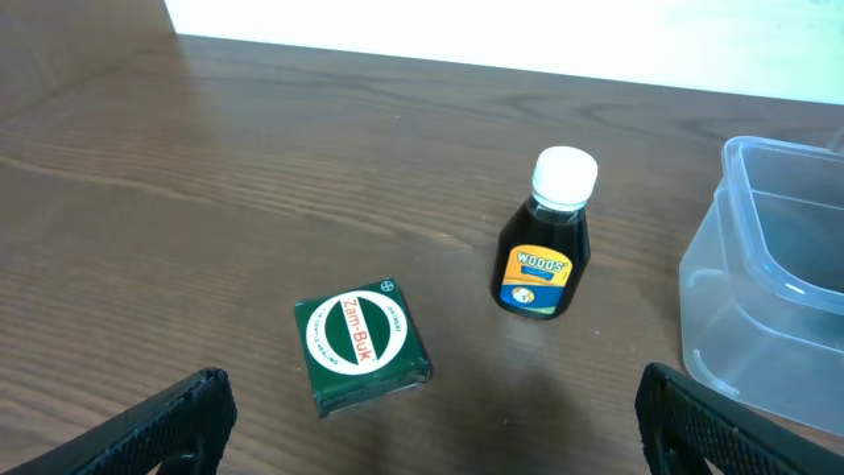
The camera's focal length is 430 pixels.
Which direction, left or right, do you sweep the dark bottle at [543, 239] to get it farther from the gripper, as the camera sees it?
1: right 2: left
1: right
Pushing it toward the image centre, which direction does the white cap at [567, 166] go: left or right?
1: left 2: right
1: left
